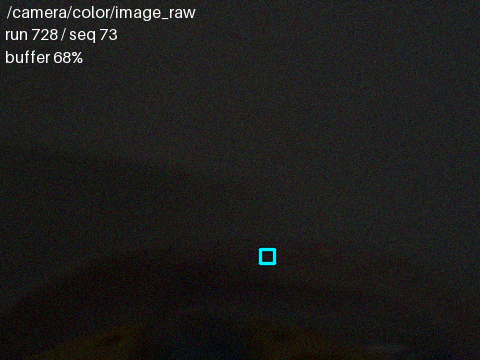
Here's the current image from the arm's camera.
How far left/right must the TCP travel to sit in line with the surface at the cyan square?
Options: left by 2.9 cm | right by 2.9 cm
right by 2.9 cm
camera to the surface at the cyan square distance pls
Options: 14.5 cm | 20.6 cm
14.5 cm
